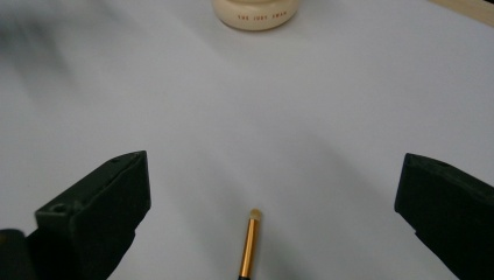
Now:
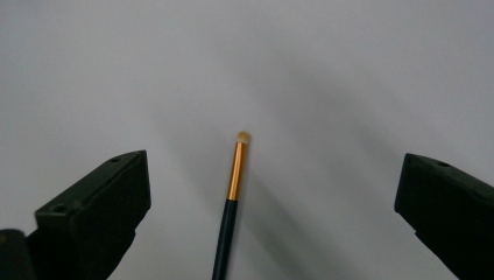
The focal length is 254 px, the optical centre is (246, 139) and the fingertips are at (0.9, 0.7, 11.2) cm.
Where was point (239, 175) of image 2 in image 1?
[251, 252]
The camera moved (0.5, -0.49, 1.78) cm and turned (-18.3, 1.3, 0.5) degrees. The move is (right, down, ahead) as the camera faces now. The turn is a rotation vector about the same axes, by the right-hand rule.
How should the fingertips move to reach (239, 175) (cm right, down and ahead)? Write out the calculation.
Same point in image 1: (251, 252)
Lens distortion: small
With the camera's turn undone = (251, 252) rotated by (18.3, -1.3, -0.5) degrees = (246, 164)
Parallax in y = 164 - 175 = -11 px
Pixels from centre = 164 - 139 = 25 px
Depth = (focal length * move down - pixels from centre * move ahead) / parallax = (254 * (-0.49) - 25 * 1.78) / (-11) = (-124.46 - 44.5) / (-11) = -168.96 / (-11) = 15.4 cm
Right of the camera = (x - centre x) * depth / focal length = (239 - 246) * 15.4 / 254 = -0.4 cm
Down from the camera = (y - centre y) * depth / focal length = (175 - 139) * 15.4 / 254 = 2.2 cm
Offset = (right, down, depth) - fingertips = (-0.4, 2.2, 15.4) - (0.9, 0.7, 11.2) = (-1.3, 1.5, 4.2) cm
Between the fingers? no
